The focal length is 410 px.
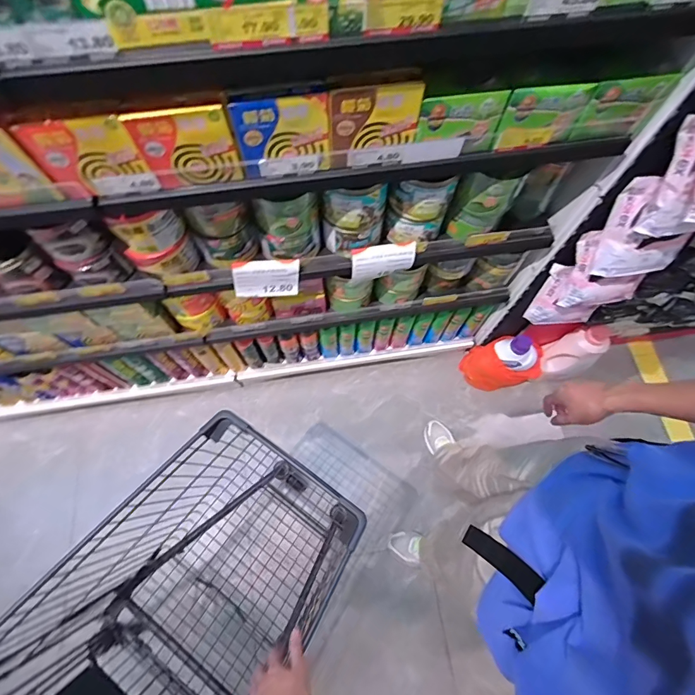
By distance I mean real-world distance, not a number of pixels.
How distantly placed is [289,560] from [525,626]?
0.65 metres

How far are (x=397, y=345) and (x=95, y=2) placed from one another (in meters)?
1.23

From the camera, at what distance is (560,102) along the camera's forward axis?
625mm

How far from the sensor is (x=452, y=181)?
769 mm

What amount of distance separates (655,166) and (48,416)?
6.623 ft

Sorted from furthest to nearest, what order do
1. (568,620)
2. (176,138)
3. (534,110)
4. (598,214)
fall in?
(598,214)
(534,110)
(176,138)
(568,620)

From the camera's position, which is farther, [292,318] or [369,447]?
[369,447]

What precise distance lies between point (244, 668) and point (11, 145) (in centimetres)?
110.2

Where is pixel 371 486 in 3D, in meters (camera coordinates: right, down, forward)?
(0.087, 0.508, 1.493)

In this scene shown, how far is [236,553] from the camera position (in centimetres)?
101.2

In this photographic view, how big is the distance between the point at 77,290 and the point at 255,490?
623mm

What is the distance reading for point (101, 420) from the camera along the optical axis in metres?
1.56

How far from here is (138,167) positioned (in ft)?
2.00

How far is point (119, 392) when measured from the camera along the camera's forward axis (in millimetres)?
1472

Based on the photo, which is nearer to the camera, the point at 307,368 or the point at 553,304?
the point at 553,304

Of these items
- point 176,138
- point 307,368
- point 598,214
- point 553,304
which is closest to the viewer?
point 176,138

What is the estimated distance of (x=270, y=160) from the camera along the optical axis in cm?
63.8

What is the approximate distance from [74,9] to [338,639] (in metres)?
1.63

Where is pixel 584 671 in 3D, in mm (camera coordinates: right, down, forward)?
(202, 277, 347)

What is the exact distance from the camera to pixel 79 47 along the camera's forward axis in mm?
452

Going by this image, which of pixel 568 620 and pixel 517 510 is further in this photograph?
pixel 517 510

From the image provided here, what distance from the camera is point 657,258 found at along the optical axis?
0.86 metres

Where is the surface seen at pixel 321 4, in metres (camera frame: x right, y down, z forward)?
(-0.029, -0.382, 0.454)
